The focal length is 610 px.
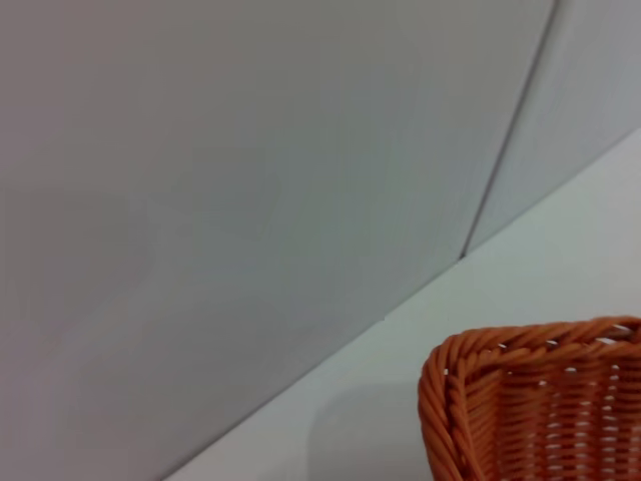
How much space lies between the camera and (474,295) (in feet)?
1.229

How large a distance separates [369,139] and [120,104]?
111mm

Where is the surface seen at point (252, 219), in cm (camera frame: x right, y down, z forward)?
(-2.2, -0.8, 22.1)

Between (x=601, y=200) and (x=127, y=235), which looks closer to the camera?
(x=127, y=235)

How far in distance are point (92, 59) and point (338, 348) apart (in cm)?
24.2

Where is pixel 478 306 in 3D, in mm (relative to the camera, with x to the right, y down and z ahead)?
(99, 38, 368)

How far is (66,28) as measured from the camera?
13.4cm

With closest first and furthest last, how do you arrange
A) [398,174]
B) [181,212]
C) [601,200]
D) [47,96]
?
[47,96], [181,212], [398,174], [601,200]

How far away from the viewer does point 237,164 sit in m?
0.198

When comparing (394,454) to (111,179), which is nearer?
(111,179)

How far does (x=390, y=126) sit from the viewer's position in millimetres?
245

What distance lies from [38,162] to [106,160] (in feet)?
0.058

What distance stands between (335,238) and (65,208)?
0.133m

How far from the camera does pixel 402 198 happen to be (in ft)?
0.956

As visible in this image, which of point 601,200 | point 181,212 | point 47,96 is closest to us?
point 47,96

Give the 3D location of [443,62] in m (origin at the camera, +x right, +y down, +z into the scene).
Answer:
(0.051, -0.071, 0.242)

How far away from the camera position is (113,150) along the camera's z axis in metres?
0.162

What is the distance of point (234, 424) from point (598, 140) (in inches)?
12.66

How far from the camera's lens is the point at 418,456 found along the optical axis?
30.8 centimetres

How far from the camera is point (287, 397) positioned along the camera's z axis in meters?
0.329

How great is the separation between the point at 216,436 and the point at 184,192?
17.0 centimetres

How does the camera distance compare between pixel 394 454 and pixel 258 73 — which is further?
pixel 394 454

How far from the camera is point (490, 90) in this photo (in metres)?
0.284
